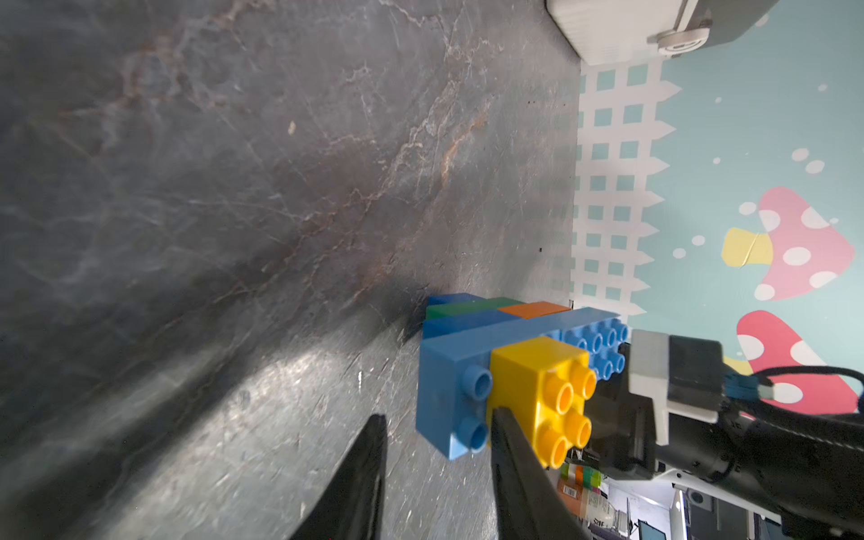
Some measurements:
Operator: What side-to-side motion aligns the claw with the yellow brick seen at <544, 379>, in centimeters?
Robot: right: 3.3
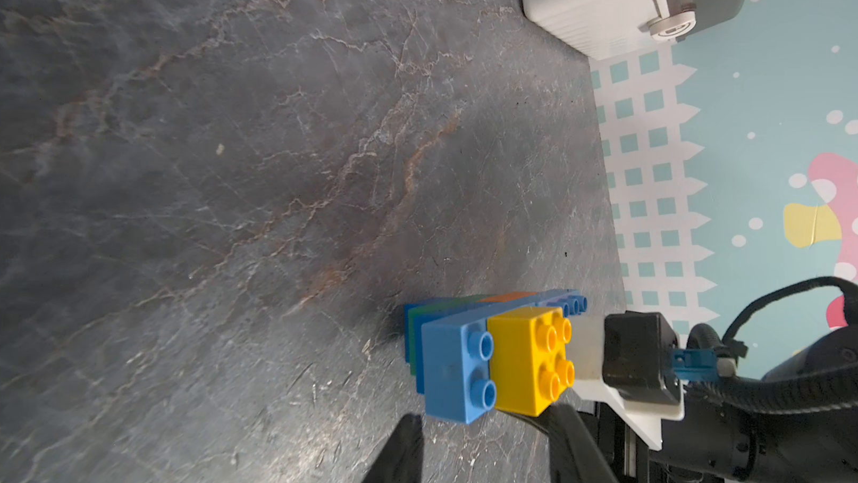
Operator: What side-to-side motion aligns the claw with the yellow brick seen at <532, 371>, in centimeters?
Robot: right: 1.8
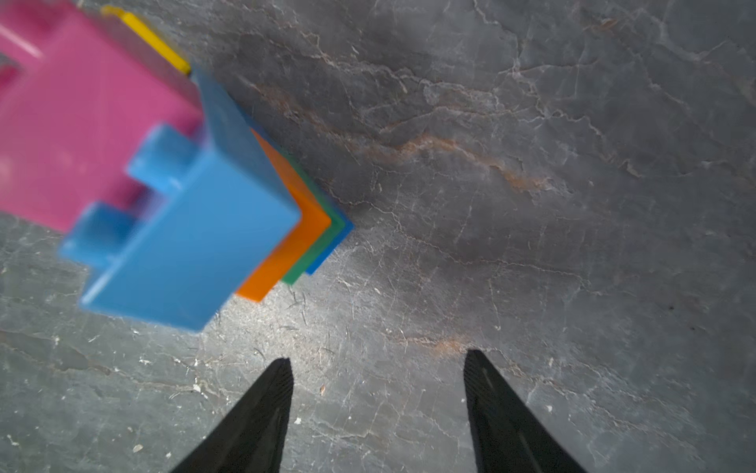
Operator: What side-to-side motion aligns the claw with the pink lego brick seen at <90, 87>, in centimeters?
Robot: left: 5.7
